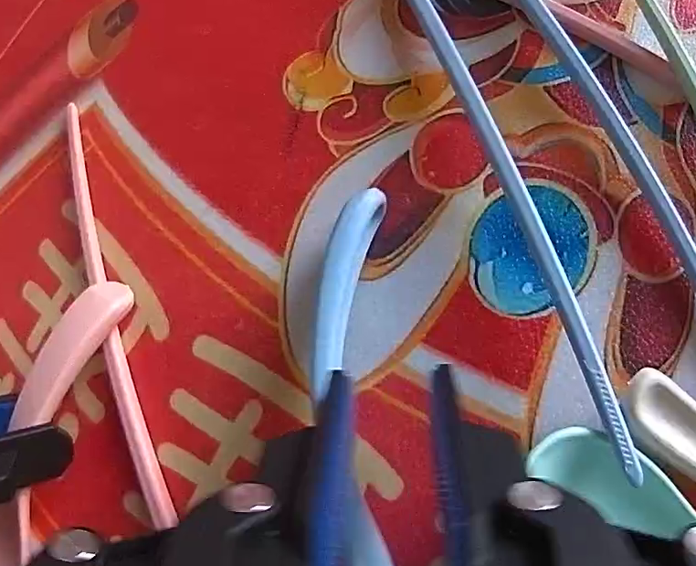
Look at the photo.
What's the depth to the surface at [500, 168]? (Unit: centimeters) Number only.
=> 14.8
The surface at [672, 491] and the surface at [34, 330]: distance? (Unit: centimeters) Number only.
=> 20.8
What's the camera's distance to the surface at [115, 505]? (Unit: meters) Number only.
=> 0.157
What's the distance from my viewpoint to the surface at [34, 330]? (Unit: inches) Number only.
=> 7.2
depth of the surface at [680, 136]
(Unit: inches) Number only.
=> 5.7
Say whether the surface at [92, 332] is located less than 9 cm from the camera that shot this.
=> no
